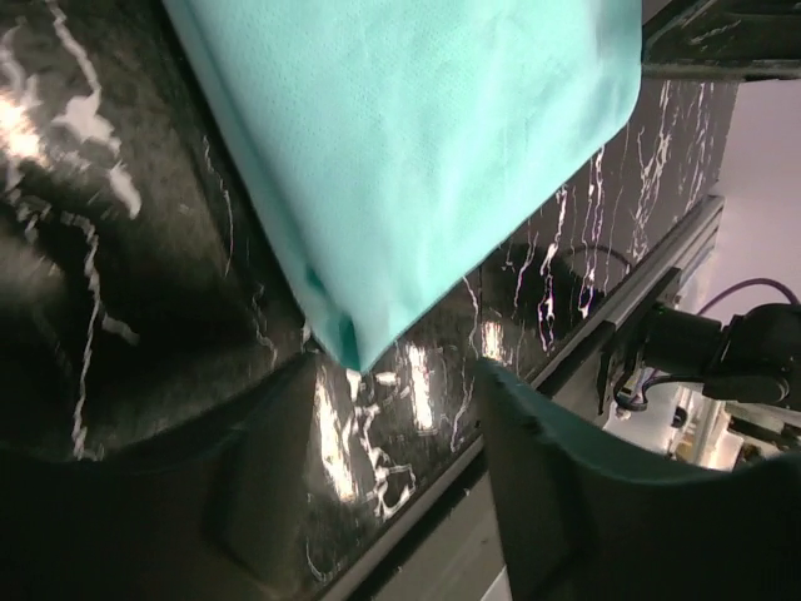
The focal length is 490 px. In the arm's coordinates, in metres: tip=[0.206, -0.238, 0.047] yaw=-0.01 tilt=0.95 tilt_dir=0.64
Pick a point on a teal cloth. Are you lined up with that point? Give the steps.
Teal cloth: pixel (398, 132)
Spot straight below the gripper: (355, 350)
Gap right in the image ≈ 0.019 m
Gap up in the image ≈ 0.068 m
Image right, in the arm's axes = (cos(yaw), sin(yaw)) = (cos(-0.01), sin(-0.01)) = (1.000, -0.010)
Image up, in the arm's axes = (-sin(yaw), cos(yaw)) = (0.010, 1.000)
Move = gap right · image right + gap up · image up = 0.019 · (1.000, -0.010) + 0.068 · (0.010, 1.000) = (0.020, 0.068) m
Target = tip + move = (0.206, -0.238) + (0.020, 0.068) = (0.226, -0.170) m
Length of the move = √(0.020² + 0.068²) = 0.071 m
Lined up (within 0.02 m)? 0.071 ≥ 0.02, so no
